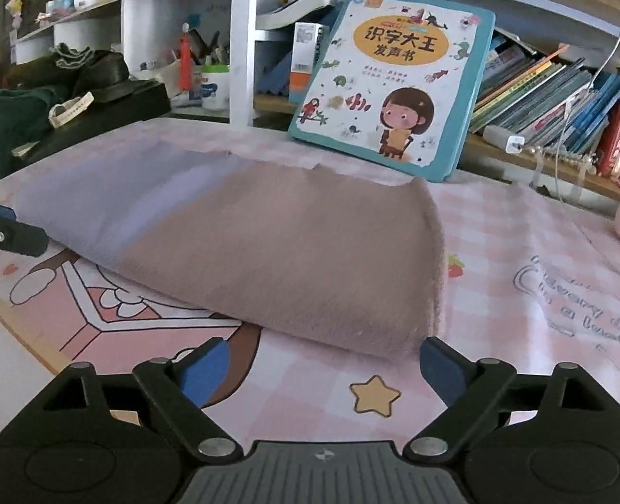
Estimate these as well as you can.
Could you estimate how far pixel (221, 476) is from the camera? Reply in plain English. In this image, the depth of pixel (221, 476) is roughly 49 mm.
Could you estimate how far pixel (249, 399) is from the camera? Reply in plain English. In this image, the depth of pixel (249, 399) is roughly 163 mm.
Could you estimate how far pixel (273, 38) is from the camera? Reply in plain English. In this image, the depth of pixel (273, 38) is roughly 573 mm.
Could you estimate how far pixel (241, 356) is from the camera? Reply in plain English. In this image, the depth of pixel (241, 356) is roughly 184 mm.
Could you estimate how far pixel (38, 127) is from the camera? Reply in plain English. In this image, the depth of pixel (38, 127) is roughly 511 mm.
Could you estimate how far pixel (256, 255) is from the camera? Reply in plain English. In this image, the depth of pixel (256, 255) is roughly 247 mm.
